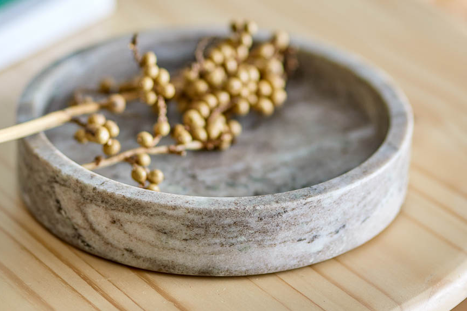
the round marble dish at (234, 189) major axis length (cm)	19.0
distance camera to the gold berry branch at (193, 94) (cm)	60.4
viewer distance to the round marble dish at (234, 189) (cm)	56.4
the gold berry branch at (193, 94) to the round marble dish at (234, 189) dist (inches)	2.6
